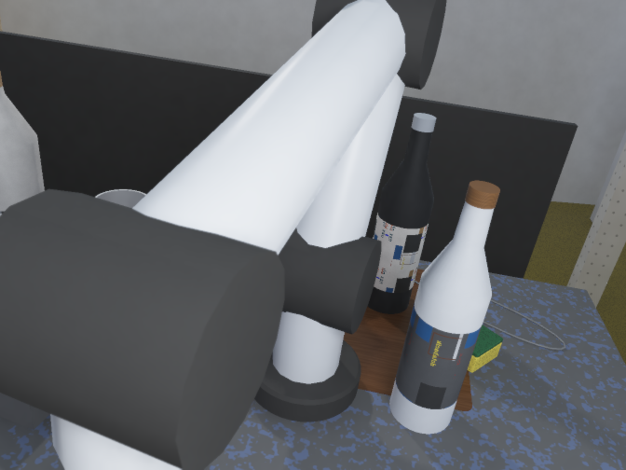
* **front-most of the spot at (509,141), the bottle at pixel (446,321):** bottle at pixel (446,321)
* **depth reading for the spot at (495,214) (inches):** 51
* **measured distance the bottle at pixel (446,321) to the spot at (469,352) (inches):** 2
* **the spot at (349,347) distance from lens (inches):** 28
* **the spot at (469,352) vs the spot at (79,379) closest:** spot at (79,379)
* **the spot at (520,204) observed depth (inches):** 51
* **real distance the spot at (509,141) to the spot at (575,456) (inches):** 30
